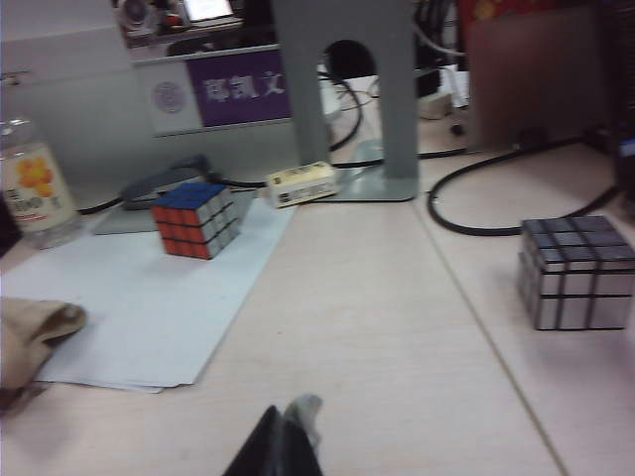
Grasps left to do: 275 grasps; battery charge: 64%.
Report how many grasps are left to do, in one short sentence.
There are 275 grasps left to do.
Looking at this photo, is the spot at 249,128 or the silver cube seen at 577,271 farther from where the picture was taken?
The spot at 249,128
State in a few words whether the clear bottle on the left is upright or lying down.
Standing upright
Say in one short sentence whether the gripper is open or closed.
The gripper appears to be closed.
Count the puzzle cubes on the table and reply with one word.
Two
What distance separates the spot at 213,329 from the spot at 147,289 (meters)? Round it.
About 0.10 m
